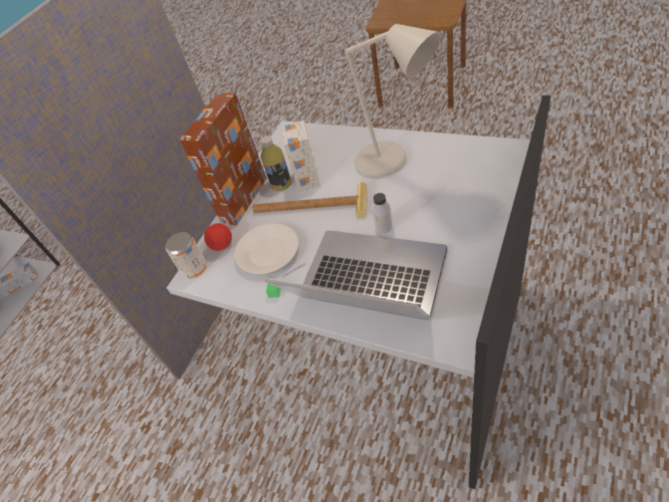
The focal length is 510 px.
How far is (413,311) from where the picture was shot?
1.00 metres

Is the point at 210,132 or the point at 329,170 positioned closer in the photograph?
the point at 210,132

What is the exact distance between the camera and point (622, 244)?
2024 mm

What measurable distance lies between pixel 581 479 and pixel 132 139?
5.435ft

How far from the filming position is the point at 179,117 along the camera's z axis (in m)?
1.70

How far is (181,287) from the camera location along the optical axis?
4.295ft

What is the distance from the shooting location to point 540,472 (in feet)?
5.11

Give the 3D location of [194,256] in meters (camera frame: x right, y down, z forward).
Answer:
(-0.356, 0.014, 1.277)

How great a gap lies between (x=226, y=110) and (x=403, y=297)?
2.111 feet

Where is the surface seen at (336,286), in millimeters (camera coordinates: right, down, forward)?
(5, 83, 1208)

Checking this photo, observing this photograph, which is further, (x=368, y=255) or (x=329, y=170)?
(x=329, y=170)

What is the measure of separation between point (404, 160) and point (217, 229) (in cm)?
55.4

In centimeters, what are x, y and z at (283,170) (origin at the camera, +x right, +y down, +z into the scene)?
(-14.6, -22.7, 143.9)

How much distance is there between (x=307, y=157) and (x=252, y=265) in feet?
1.08

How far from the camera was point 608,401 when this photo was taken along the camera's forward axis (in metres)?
1.66

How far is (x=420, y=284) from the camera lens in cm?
117.1

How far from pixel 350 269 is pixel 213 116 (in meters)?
0.51

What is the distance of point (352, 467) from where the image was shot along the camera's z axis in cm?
164.7

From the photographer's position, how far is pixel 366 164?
1.46m

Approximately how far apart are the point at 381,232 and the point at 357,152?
1.033 feet
